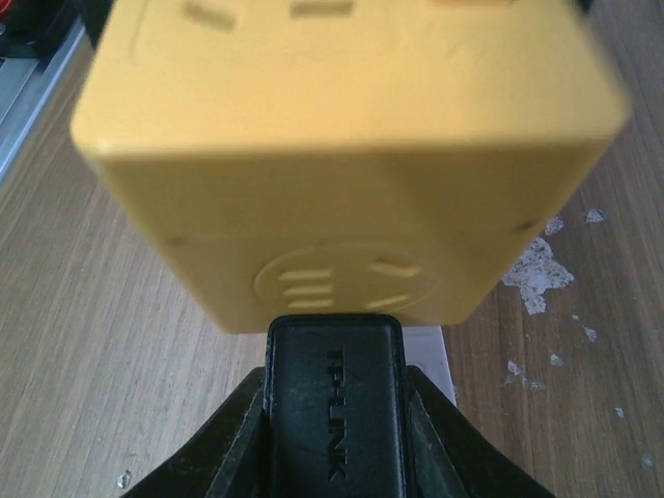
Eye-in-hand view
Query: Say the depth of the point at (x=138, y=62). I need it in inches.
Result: about 1.9 in
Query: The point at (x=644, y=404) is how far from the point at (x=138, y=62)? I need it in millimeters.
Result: about 177 mm
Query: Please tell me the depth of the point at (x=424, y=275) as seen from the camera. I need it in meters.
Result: about 0.065 m
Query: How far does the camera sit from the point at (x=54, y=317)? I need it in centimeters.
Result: about 16.7 cm
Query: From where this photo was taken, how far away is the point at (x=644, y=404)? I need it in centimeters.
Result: about 14.0 cm
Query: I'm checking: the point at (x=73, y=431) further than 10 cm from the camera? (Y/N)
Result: Y
